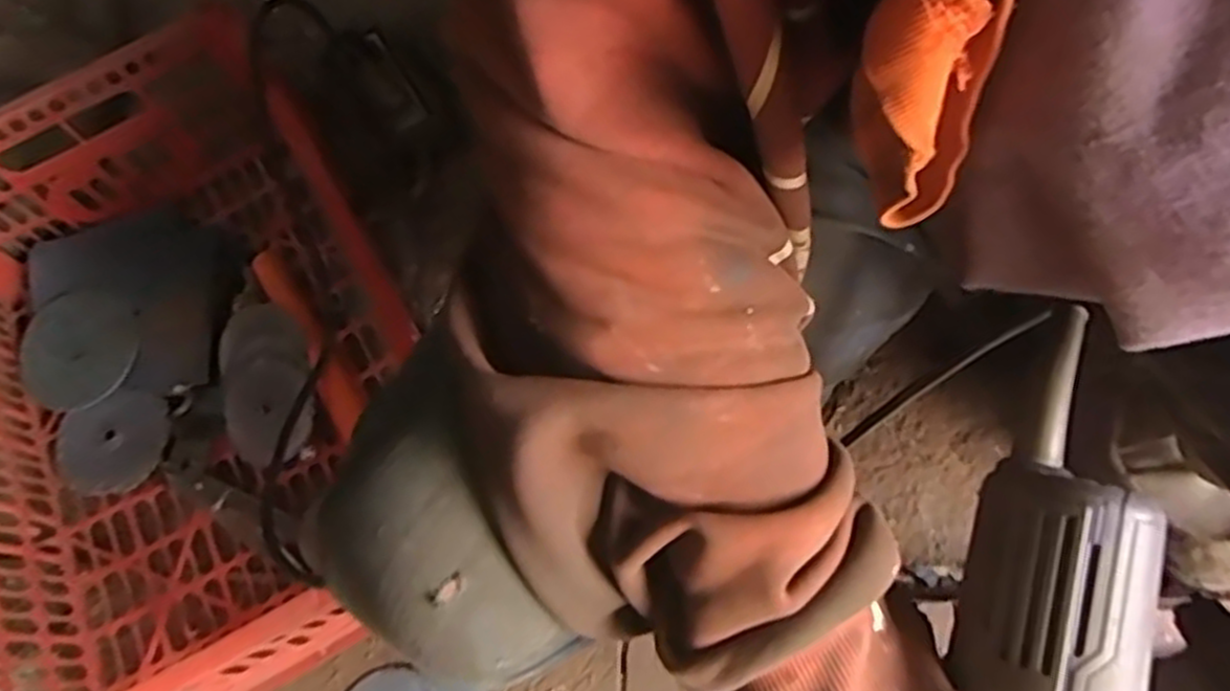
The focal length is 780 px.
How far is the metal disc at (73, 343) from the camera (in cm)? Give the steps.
Opposite edges: (80, 290), (80, 409)
Physical size ≈ 9.4 cm
Apparent size = 409 - 290 = 119 px
Distance = focal length × physical size / apparent size = 780 × 9.4 / 119 = 61.6 cm
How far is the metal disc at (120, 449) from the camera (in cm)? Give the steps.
Opposite edges: (56, 440), (168, 440)
Physical size ≈ 8.5 cm
Apparent size = 168 - 56 = 112 px
Distance = focal length × physical size / apparent size = 780 × 8.5 / 112 = 59.2 cm
